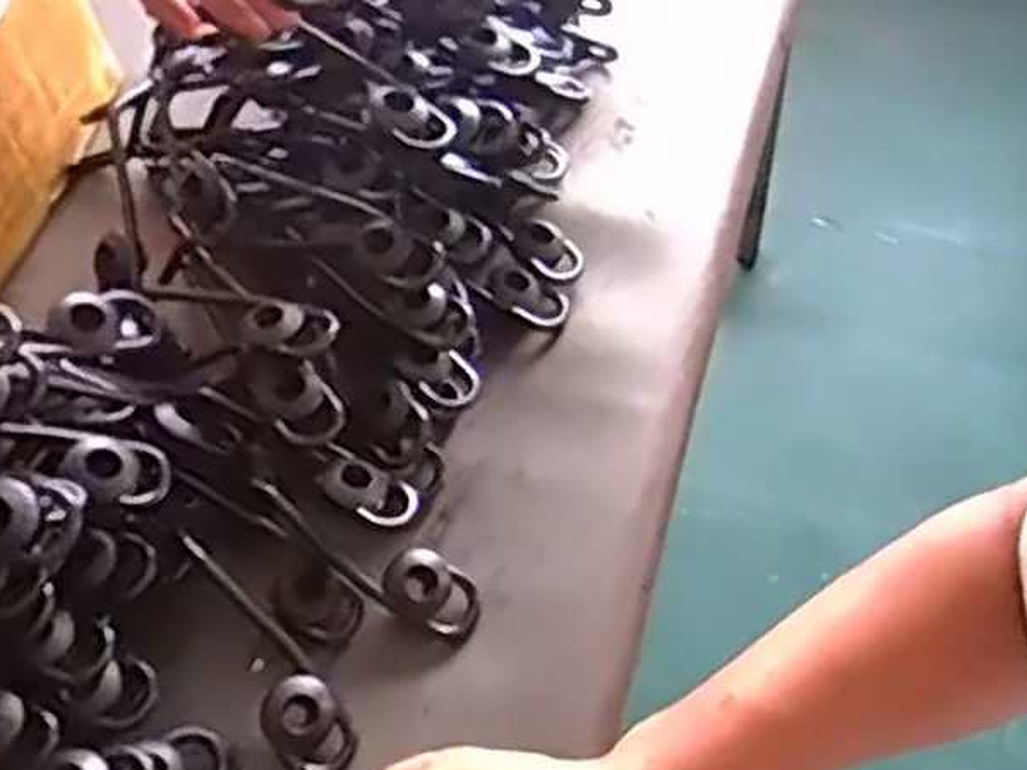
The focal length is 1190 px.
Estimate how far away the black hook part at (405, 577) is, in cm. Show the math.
Endpoints: (251, 484), (479, 621)
Actual size ~ 13.0 cm
Size in the image = sqrt((479 - 251)**2 + (621 - 484)**2) = 266 px
Depth = focal length * actual size / size in the image = 1190 * 13.0 / 266 = 58.2 cm
